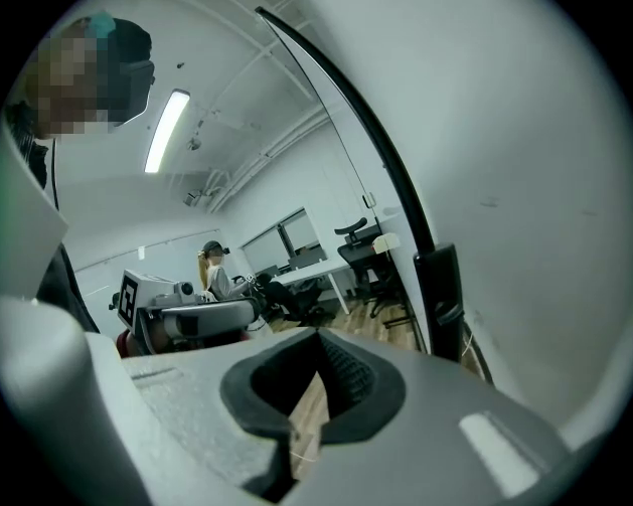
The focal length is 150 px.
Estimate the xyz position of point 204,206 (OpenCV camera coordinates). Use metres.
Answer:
(-2.805, -1.165, 3.237)

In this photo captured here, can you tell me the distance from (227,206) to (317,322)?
341.4 centimetres

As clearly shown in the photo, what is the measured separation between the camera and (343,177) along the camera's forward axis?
2.259m

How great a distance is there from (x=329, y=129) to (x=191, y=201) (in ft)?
10.750

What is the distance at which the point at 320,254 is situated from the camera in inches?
110.52

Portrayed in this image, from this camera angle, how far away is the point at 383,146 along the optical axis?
12.1 cm

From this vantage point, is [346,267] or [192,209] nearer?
[346,267]

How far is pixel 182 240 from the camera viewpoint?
2672 mm

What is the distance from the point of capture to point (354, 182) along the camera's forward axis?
7.283 ft

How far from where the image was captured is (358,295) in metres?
2.516

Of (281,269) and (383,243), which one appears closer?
(383,243)

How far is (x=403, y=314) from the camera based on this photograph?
1.555 metres

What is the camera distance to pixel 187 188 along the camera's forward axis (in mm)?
2780

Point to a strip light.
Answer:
[167,129]

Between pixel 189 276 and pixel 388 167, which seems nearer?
pixel 388 167

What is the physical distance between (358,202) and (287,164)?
1.496 m

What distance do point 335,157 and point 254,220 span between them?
2169mm

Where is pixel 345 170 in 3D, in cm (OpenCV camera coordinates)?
(46.1, -131.0, 221.4)
